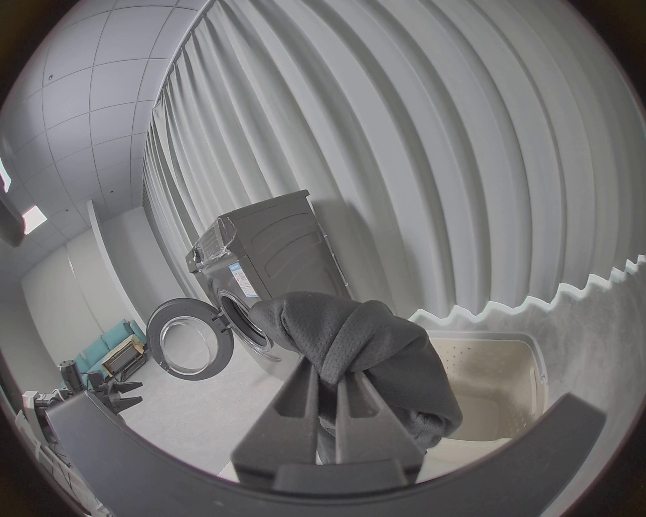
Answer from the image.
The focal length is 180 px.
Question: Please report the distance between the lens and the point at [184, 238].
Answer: 161.5cm

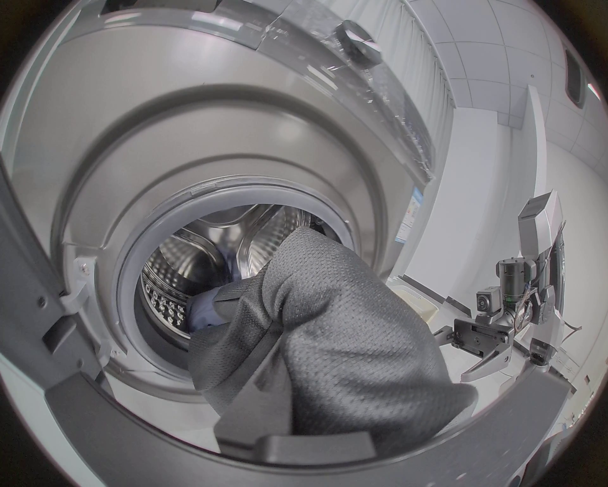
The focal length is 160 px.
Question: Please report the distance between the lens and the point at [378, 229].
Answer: 25.0cm

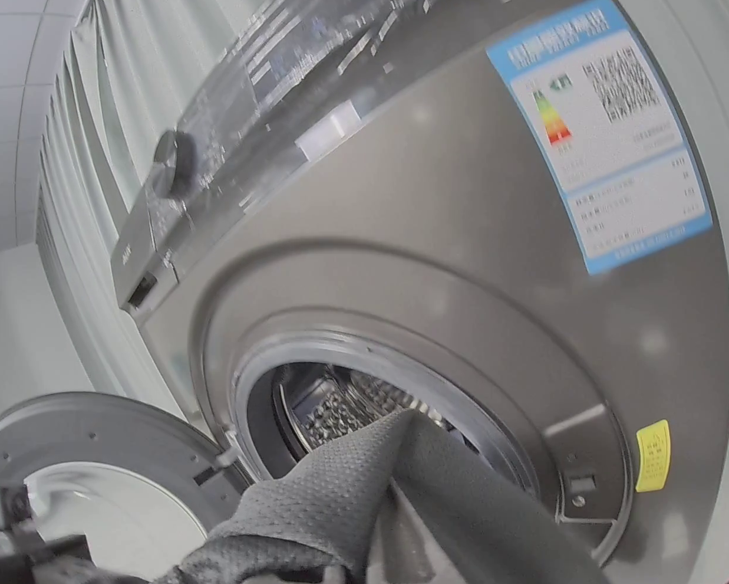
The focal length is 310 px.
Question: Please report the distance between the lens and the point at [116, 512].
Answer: 24.9cm

